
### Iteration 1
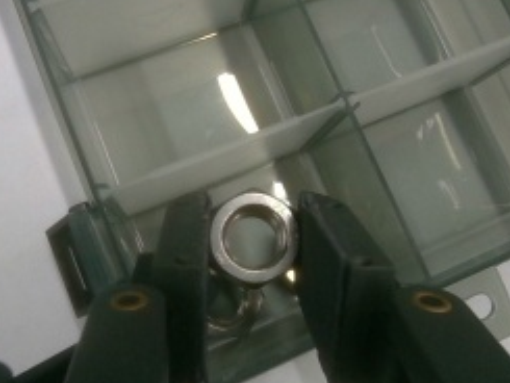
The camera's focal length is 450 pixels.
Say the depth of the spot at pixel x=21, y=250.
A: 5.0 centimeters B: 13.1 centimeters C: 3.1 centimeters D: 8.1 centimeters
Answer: B: 13.1 centimeters
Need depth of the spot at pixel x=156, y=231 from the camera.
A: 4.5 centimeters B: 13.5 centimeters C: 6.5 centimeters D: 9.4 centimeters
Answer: B: 13.5 centimeters
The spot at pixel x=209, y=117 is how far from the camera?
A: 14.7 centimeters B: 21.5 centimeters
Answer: A: 14.7 centimeters
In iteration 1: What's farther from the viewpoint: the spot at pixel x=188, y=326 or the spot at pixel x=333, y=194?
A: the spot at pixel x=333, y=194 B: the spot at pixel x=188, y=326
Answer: A: the spot at pixel x=333, y=194

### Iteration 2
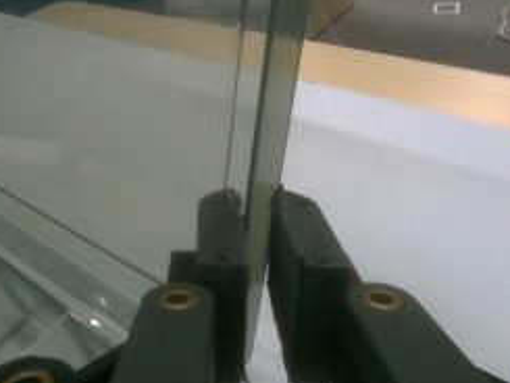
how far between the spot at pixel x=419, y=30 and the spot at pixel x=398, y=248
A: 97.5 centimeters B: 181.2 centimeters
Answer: B: 181.2 centimeters
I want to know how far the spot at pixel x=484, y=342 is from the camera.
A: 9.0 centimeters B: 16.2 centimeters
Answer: B: 16.2 centimeters
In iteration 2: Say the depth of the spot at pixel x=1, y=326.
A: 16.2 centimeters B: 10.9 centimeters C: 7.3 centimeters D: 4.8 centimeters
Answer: A: 16.2 centimeters

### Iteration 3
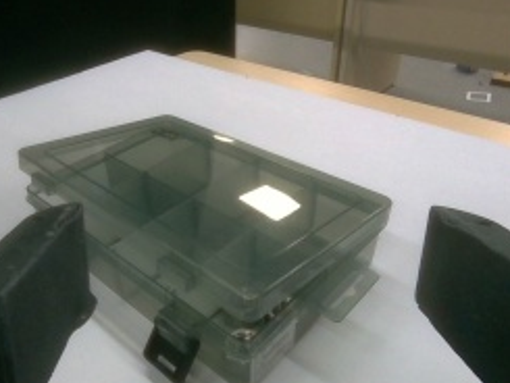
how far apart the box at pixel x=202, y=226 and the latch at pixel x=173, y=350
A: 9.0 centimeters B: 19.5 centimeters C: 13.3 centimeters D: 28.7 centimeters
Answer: A: 9.0 centimeters
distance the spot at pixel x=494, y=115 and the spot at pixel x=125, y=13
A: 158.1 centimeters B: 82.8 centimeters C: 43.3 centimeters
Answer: A: 158.1 centimeters
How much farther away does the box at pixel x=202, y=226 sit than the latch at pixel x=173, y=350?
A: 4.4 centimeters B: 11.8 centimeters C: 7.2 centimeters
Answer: C: 7.2 centimeters
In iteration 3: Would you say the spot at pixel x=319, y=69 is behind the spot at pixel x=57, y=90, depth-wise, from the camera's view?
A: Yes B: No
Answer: A: Yes
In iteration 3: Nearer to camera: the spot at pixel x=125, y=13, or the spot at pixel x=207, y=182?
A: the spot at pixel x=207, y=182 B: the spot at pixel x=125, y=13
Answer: A: the spot at pixel x=207, y=182
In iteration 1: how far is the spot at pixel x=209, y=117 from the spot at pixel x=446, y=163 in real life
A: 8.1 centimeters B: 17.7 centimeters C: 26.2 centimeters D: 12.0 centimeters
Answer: A: 8.1 centimeters
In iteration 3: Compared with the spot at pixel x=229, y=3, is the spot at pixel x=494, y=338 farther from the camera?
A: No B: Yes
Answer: A: No
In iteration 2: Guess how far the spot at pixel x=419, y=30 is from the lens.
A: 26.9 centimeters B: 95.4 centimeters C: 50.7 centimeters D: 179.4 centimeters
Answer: D: 179.4 centimeters
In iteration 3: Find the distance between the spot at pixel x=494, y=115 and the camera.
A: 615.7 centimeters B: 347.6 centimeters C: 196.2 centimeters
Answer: C: 196.2 centimeters
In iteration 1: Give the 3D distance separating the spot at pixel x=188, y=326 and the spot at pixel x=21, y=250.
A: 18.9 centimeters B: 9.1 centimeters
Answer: B: 9.1 centimeters
